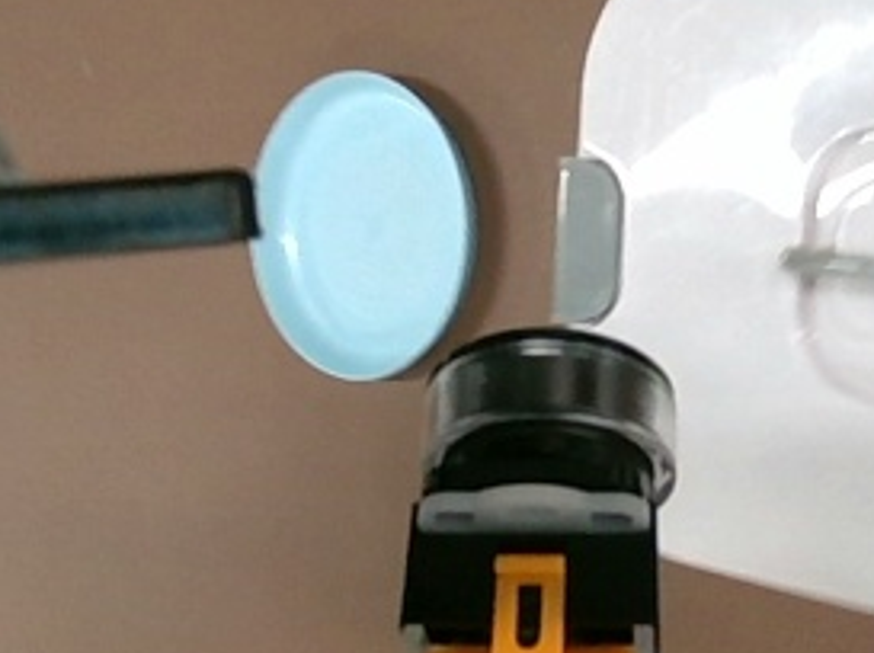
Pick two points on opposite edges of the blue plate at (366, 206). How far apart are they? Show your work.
Real size: about 18.2 cm
Edges: (361, 72), (361, 379)
Size in pixels = 379 - 72 = 307 px
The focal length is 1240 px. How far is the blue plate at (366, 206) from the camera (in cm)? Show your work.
Distance = focal length * real size / size in pixels = 1240 * 18.2 / 307 = 73.5 cm
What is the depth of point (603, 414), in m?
0.16
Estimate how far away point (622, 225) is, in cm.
46.6
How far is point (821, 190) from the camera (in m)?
0.42
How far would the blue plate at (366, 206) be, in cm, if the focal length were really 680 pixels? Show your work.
Distance = focal length * real size / size in pixels = 680 * 18.2 / 307 = 40.3 cm
